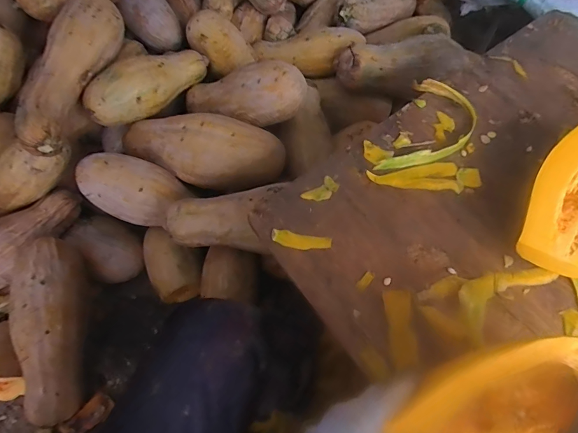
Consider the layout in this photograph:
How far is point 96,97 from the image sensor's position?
2.520 feet

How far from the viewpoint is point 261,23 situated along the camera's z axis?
3.416ft

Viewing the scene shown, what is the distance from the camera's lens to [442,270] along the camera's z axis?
0.478 meters

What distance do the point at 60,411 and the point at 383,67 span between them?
1019 millimetres

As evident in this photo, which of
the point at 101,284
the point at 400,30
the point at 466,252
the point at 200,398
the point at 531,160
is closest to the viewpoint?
the point at 200,398

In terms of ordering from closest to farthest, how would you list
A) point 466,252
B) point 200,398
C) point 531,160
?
point 200,398, point 466,252, point 531,160

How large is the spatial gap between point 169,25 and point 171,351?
91.3 cm

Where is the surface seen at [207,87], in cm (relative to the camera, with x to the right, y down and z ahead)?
(-19.4, -30.6, 85.7)

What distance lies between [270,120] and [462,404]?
1.998 ft

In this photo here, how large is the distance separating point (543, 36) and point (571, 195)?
0.389 metres

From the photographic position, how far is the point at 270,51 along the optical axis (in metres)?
0.990

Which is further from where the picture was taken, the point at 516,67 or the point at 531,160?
the point at 516,67

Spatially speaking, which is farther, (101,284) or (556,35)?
(101,284)

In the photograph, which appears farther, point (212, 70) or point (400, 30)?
point (400, 30)

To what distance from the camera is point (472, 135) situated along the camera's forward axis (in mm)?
575

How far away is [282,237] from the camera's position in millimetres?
515

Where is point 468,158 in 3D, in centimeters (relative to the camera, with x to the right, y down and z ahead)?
(27.7, -9.0, 55.8)

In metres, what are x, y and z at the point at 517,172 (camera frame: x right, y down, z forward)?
(0.344, -0.066, 0.542)

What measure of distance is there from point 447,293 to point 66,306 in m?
0.680

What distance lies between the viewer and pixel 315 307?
469 millimetres

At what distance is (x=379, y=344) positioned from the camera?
17.32 inches

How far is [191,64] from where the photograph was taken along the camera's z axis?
34.45 inches

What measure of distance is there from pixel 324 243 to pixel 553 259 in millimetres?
275
